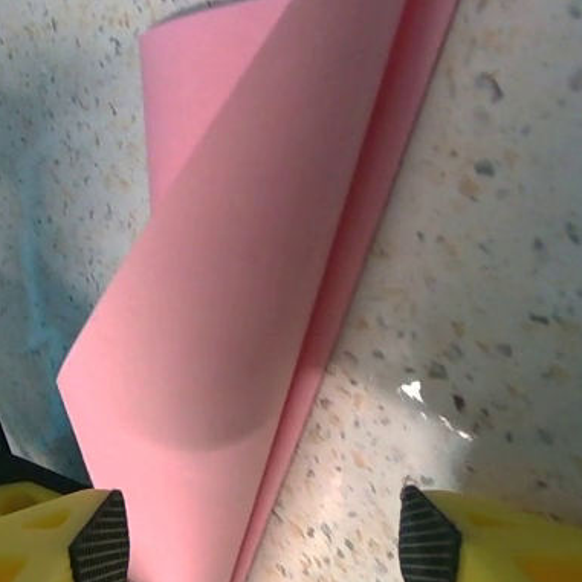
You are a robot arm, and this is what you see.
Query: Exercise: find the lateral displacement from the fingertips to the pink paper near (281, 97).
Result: right by 0.002m
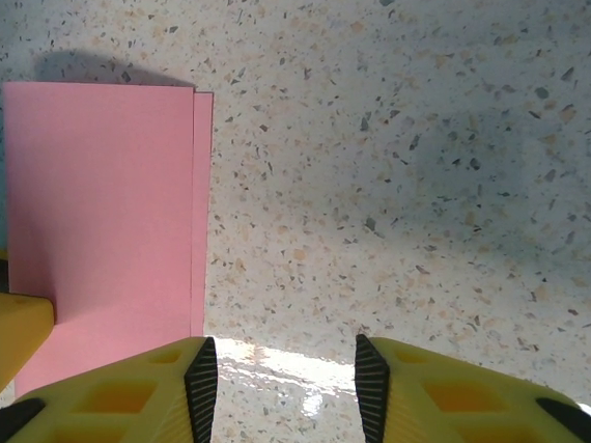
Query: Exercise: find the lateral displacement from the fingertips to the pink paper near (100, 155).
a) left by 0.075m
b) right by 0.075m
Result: a)
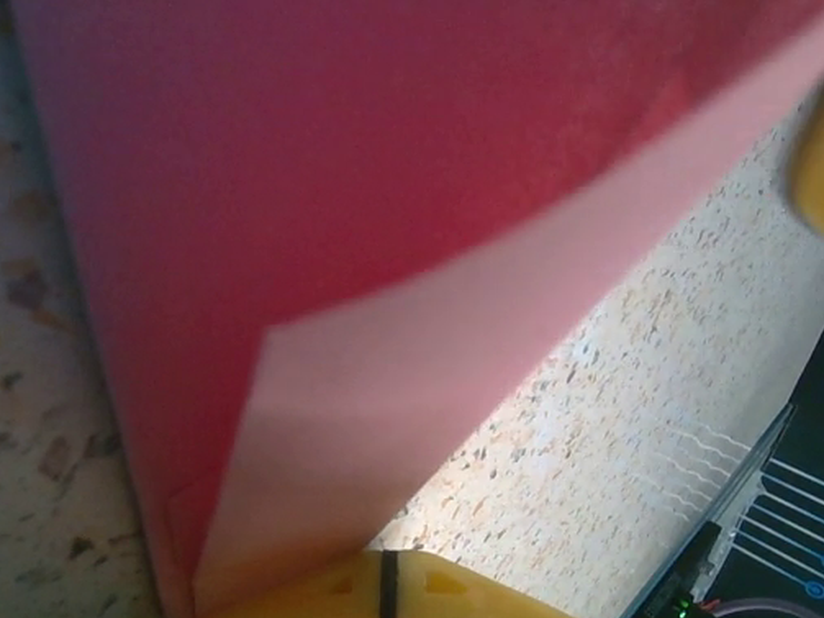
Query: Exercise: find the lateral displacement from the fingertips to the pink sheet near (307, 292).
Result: left by 0.006m
